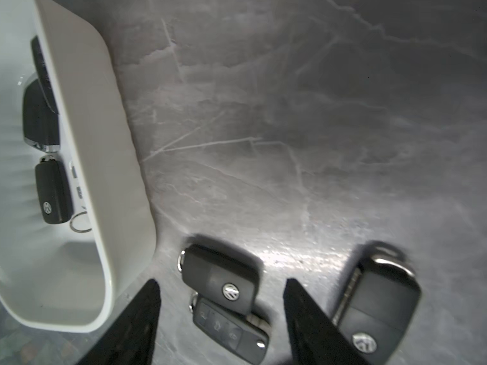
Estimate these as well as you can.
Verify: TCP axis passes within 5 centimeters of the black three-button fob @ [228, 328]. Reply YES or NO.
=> NO
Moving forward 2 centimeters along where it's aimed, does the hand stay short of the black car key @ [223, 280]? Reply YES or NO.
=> YES
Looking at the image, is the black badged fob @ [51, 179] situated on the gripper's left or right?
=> left
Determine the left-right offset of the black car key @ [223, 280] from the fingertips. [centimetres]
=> 0.7 right
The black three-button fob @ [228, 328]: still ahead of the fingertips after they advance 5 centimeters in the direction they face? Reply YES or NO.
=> NO
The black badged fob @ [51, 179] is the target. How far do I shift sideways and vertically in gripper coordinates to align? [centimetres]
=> 16.9 left, then 2.0 down
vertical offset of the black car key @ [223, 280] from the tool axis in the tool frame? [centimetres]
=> 5.5 down
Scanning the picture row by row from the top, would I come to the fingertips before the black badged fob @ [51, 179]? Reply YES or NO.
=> NO
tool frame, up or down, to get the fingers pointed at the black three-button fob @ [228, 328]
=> down
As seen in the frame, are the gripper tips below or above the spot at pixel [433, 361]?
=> above
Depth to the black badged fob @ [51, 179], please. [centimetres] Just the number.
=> 22.2
